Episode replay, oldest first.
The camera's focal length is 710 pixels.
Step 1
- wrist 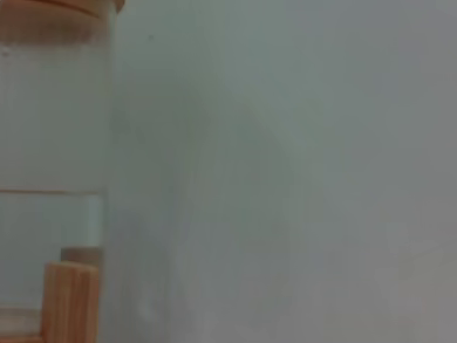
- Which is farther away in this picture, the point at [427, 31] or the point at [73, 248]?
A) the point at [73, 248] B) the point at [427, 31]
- B
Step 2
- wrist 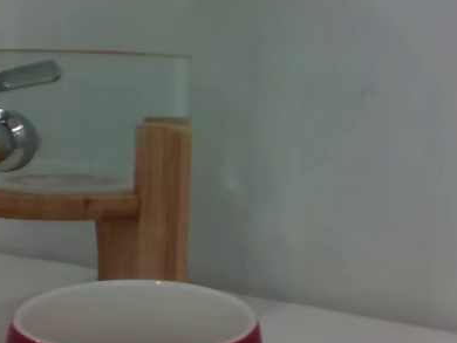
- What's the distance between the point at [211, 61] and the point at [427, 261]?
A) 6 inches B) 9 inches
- B
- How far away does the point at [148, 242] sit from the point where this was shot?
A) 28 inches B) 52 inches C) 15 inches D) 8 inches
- C
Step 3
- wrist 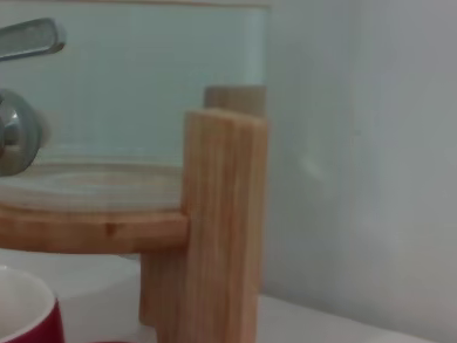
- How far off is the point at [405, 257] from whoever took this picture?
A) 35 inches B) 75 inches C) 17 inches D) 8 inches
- C
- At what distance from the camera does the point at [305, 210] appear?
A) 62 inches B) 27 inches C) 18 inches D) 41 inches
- C
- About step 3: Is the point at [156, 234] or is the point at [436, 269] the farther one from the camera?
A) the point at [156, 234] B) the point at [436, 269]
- B
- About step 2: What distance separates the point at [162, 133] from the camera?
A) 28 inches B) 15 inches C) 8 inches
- B
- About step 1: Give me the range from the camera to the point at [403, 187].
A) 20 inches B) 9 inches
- A
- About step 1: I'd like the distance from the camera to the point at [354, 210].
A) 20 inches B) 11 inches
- A
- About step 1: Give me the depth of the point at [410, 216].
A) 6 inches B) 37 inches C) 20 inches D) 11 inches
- C
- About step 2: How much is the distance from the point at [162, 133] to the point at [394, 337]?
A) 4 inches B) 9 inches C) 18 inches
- B
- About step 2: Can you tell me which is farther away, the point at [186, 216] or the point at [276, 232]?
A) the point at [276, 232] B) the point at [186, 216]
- A
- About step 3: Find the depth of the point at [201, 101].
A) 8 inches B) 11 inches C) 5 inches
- B
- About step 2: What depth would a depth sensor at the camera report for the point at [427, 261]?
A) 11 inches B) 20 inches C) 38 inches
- B
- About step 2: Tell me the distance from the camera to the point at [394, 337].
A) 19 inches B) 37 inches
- A
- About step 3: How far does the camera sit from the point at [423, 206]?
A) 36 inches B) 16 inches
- B
